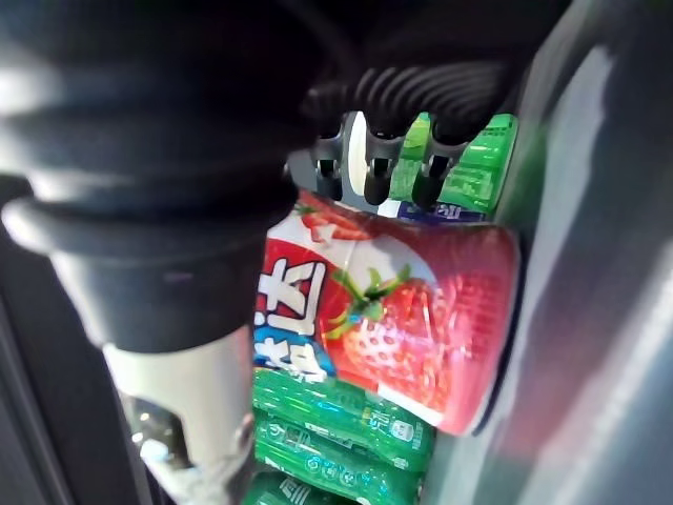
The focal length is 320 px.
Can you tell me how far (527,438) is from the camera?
0.067m

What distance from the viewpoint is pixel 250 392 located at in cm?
8.2

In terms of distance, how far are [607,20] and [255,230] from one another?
8.3 cm

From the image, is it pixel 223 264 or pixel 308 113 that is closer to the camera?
pixel 223 264

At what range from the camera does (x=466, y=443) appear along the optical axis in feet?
0.396

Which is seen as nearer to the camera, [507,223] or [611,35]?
[611,35]

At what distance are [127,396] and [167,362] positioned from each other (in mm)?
14

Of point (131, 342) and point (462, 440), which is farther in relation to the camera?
point (462, 440)

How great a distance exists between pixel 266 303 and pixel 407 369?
4.9cm

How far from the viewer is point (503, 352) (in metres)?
0.088

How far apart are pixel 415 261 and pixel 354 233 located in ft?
0.069

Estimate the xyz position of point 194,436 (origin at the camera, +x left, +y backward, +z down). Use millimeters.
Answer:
(31, -74, 40)

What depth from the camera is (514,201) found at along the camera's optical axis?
0.116 metres

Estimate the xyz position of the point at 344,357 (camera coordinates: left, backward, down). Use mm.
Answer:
(-5, -102, 29)

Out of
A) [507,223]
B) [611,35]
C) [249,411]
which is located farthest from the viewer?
[507,223]

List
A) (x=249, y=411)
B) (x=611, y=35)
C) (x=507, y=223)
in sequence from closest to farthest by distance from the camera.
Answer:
(x=611, y=35)
(x=249, y=411)
(x=507, y=223)

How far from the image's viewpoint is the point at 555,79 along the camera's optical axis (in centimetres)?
9.8

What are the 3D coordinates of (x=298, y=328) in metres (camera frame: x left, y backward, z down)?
(0.010, -0.105, 0.021)

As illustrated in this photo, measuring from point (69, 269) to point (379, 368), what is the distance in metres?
0.082

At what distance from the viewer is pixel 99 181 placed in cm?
4.6

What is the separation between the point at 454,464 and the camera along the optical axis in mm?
135

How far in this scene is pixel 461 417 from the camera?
96 mm

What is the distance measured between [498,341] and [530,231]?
0.031 meters
